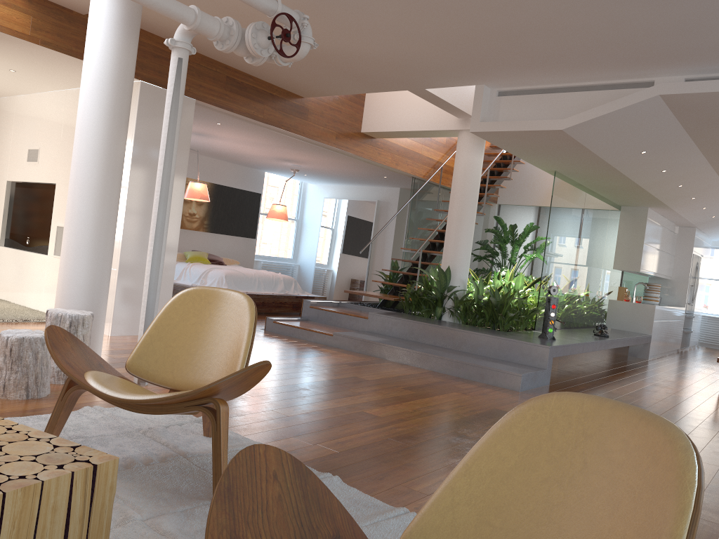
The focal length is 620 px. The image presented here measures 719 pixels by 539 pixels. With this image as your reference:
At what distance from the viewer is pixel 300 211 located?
12.8 metres

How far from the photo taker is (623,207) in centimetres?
960

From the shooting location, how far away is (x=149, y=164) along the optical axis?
564 cm

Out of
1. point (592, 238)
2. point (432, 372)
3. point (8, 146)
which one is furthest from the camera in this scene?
point (592, 238)

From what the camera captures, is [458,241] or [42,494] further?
[458,241]

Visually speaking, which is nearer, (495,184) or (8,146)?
(8,146)

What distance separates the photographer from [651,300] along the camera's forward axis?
35.6 ft

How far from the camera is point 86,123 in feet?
13.5

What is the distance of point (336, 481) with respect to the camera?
2639 millimetres

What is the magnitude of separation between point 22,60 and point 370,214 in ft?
23.6

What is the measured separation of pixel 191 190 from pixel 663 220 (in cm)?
757

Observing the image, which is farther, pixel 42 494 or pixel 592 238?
pixel 592 238

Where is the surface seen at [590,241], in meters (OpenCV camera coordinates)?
(3.21, -0.38, 8.63)

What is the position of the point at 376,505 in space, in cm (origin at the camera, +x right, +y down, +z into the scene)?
(7, 93, 245)

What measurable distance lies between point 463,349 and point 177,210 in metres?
3.12

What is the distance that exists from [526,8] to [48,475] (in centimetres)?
394

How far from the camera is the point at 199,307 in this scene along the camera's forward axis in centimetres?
293

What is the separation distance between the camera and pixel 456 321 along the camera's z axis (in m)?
7.06

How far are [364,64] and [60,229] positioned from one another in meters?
3.37

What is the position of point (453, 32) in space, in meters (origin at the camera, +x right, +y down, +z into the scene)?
(0.69, -1.75, 4.61)

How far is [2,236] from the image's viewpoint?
692 centimetres

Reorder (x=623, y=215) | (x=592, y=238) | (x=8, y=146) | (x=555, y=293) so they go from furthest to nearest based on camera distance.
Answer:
(x=623, y=215) → (x=592, y=238) → (x=8, y=146) → (x=555, y=293)

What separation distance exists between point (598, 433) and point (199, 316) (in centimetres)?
206
